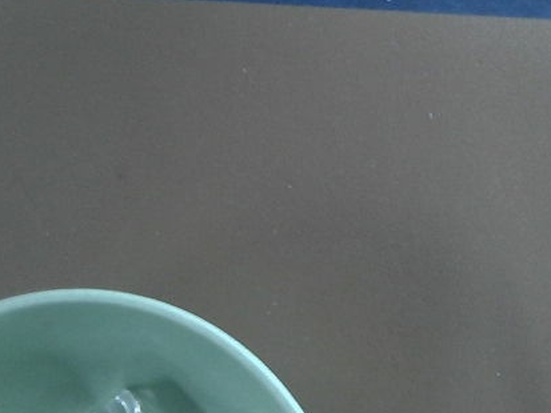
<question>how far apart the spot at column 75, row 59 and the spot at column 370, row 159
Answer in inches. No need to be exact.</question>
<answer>4</answer>
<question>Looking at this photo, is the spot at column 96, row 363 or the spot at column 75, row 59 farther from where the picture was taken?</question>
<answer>spot at column 75, row 59</answer>
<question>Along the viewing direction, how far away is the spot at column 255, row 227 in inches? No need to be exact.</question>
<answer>8</answer>
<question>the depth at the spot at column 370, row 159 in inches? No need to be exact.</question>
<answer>8</answer>
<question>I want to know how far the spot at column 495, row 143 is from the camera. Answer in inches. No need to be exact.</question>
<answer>8</answer>
